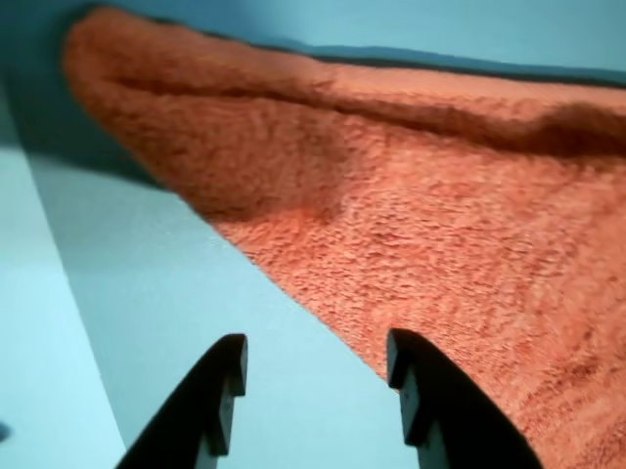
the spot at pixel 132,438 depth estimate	15.0 cm
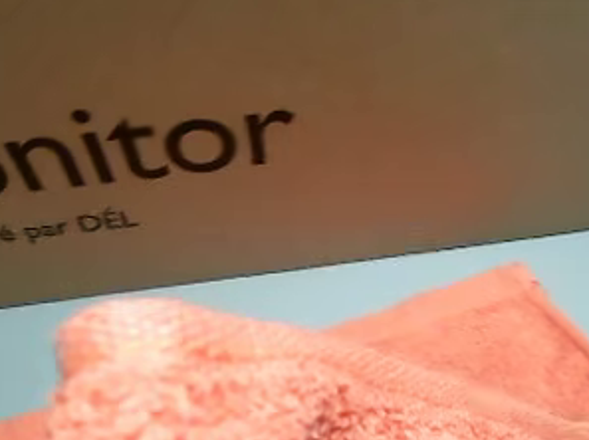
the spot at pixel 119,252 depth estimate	30.5 cm
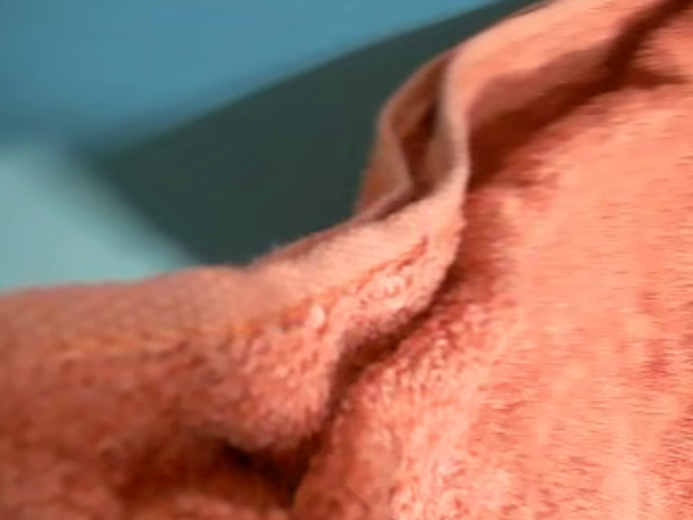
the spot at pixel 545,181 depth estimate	16.7 cm
